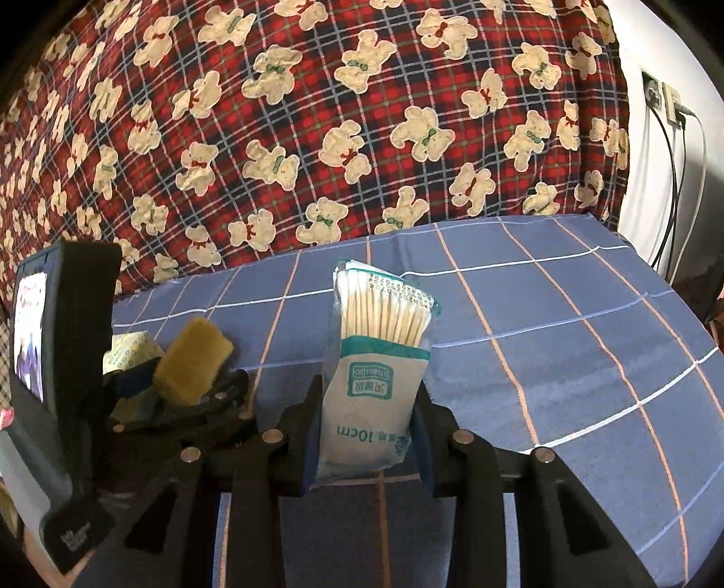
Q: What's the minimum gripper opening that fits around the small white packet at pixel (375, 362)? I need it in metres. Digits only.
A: 0.040
